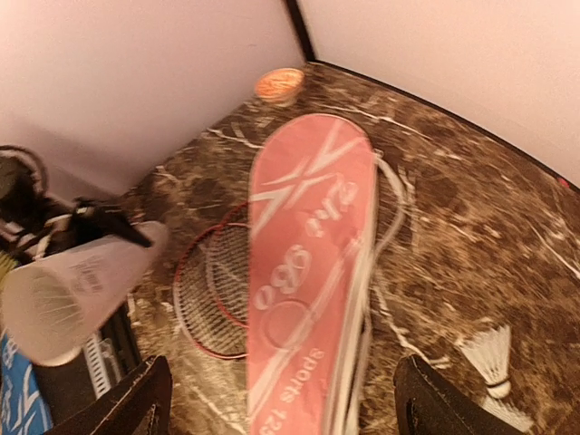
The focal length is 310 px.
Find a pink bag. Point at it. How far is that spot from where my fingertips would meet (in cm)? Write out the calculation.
Where the fingertips would meet: at (282, 376), depth ≈ 9.4 cm
Pink bag: at (313, 183), depth ≈ 51.7 cm
Forward = object depth - fingertip depth = 51.7 - 9.4 = 42.3 cm
Right of the fingertips ≈ 5.2 cm
Down from the fingertips ≈ -11.0 cm
Straight-line distance = √(forward² + right² + down²) = √(42.3² + 5.2² + (-11.0)²) = 44.0 cm
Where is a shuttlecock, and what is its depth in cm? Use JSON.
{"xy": [486, 351], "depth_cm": 29.1}
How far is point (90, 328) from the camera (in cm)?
17.5
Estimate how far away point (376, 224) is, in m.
0.447
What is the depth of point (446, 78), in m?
0.502
